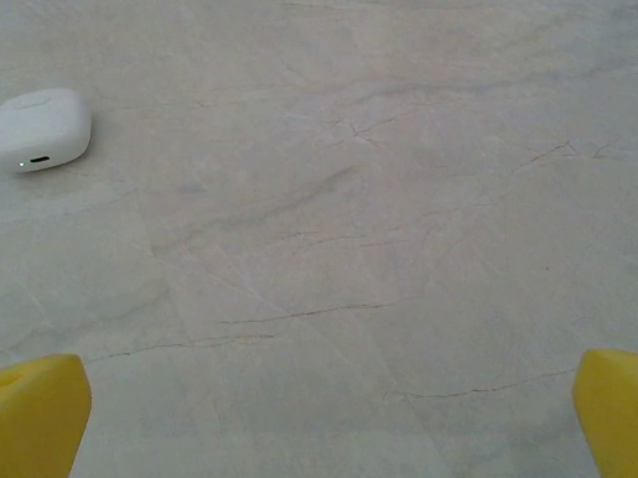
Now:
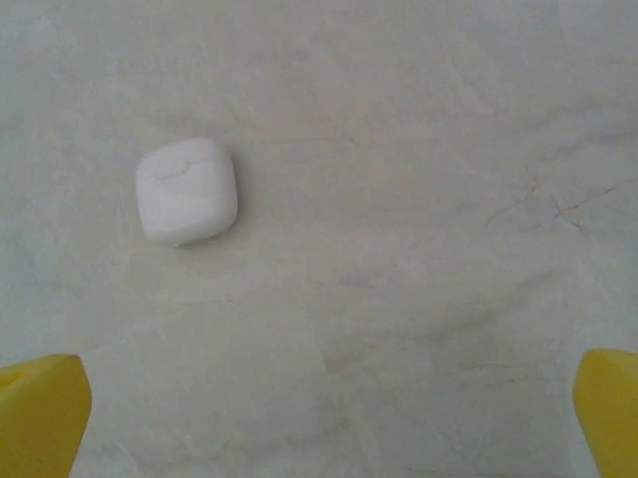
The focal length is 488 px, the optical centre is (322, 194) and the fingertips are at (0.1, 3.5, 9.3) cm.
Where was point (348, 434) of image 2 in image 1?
[167, 302]
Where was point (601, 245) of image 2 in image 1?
[387, 150]
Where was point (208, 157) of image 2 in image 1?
[70, 97]
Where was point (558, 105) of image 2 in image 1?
[353, 78]
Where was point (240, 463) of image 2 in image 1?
[45, 347]
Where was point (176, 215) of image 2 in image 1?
[27, 134]
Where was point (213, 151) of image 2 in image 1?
[75, 96]
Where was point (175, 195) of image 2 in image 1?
[31, 118]
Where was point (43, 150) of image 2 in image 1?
out of view
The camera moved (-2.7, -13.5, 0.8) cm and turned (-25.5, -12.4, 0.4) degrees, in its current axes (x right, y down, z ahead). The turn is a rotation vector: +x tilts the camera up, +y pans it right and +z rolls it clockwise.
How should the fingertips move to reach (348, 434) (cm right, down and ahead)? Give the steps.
In image 1: (167, 302)
Lens distortion: small
Without the rotation = (167, 302) rotated by (25.5, 12.4, -0.4) degrees = (279, 81)
Disparity in y = 81 - 434 = -353 px
Pixels from centre = 81 - 194 = -113 px
Depth = (focal length × move down - pixels from centre × move ahead) / disparity = (488 × (-13.5) - (-113) × 0.8) / (-353) = (-6588 - (-90.4)) / (-353) = -6497.6 / (-353) = 18.4 cm
Right of the camera = (x - centre x) × depth / focal length = (348 - 322) × 18.4 / 488 = 1.0 cm
Down from the camera = (y - centre y) × depth / focal length = (434 - 194) × 18.4 / 488 = 9.0 cm
Offset = (right, down, depth) - fingertips = (1.0, 9.0, 18.4) - (0.1, 3.5, 9.3) = (0.9, 5.5, 9.1) cm
Between the fingers? no
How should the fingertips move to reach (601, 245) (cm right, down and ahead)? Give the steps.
In image 1: (387, 150)
Lens distortion: small
Without the rotation = (387, 150) rotated by (25.5, 12.4, -0.4) degrees = (521, -108)
Disparity in y = -108 - 245 = -353 px
Pixels from centre = -108 - 194 = -302 px
Depth = (focal length × move down - pixels from centre × move ahead) / disparity = (488 × (-13.5) - (-302) × 0.8) / (-353) = (-6588 - (-241.6)) / (-353) = -6346.4 / (-353) = 18.0 cm
Right of the camera = (x - centre x) × depth / focal length = (601 - 322) × 18.0 / 488 = 10.3 cm
Down from the camera = (y - centre y) × depth / focal length = (245 - 194) × 18.0 / 488 = 1.9 cm
Offset = (right, down, depth) - fingertips = (10.3, 1.9, 18.0) - (0.1, 3.5, 9.3) = (10.2, -1.6, 8.7) cm
Between the fingers? no
